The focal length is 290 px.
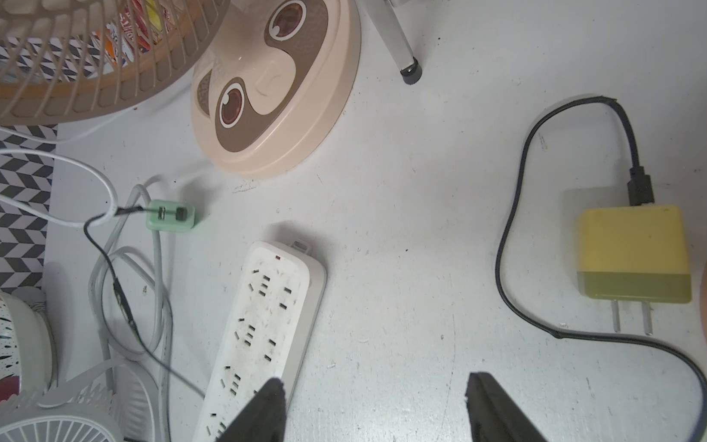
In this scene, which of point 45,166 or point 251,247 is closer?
point 251,247

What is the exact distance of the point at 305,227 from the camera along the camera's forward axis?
25.4cm

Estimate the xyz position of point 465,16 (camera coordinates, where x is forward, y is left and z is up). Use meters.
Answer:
(0.217, -0.083, 0.143)

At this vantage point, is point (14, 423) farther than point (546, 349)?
Yes

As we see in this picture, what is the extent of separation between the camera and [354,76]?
0.825 ft

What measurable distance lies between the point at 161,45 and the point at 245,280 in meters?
0.168

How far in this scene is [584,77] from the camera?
0.606 feet

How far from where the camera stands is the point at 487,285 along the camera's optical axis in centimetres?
19.4

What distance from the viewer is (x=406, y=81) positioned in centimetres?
22.9

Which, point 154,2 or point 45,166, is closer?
point 154,2

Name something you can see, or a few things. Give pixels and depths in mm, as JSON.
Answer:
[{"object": "yellow charger", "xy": [631, 259], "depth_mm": 152}]

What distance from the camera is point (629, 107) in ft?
0.573

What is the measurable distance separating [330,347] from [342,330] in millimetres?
17

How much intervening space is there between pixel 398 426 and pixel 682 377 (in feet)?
0.518

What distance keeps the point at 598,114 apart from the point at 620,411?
0.517 feet

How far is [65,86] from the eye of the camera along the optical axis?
0.525 feet

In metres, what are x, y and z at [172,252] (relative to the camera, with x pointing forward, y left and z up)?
(0.325, 0.210, -0.034)

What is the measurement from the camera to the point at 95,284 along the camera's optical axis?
0.385 meters
